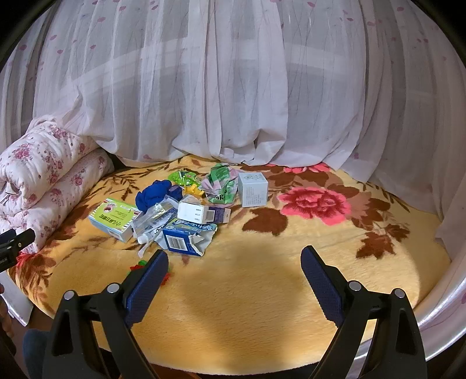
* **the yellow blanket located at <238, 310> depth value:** 194 mm
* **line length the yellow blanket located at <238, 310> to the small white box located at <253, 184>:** 267 mm
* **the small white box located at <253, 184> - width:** 67 mm
